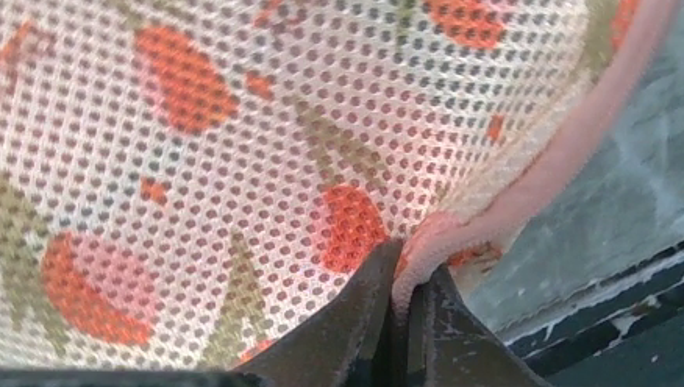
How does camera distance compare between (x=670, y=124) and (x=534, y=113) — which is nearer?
(x=534, y=113)

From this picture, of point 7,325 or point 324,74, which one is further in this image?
point 7,325

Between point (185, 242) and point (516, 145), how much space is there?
2.95 inches

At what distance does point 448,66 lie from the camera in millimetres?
136

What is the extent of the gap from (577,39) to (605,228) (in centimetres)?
8.3

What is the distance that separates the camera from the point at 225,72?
140 mm

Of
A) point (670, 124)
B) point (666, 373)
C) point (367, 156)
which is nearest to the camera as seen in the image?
point (367, 156)

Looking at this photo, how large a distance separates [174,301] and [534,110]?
0.296 ft

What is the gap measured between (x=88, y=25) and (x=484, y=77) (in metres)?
0.079

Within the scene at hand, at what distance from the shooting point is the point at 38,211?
0.501ft

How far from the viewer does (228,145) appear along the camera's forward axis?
14.6 centimetres

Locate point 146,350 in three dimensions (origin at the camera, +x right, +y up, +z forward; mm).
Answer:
(-44, -36, 162)

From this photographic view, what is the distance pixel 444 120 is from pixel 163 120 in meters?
0.058

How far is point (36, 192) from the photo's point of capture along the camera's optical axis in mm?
151

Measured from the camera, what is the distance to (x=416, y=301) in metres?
0.108

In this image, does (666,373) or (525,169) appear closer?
(525,169)

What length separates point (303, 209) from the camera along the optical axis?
15.0cm

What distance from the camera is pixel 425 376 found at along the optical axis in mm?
79

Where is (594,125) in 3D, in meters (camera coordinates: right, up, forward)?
(0.049, 0.013, 0.125)

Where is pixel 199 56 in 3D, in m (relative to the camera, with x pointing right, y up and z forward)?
(-0.028, 0.027, 0.140)

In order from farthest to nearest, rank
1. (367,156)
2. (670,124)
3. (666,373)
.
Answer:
(666,373), (670,124), (367,156)

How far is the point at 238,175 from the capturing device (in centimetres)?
14.9

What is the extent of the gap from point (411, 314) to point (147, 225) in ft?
0.240
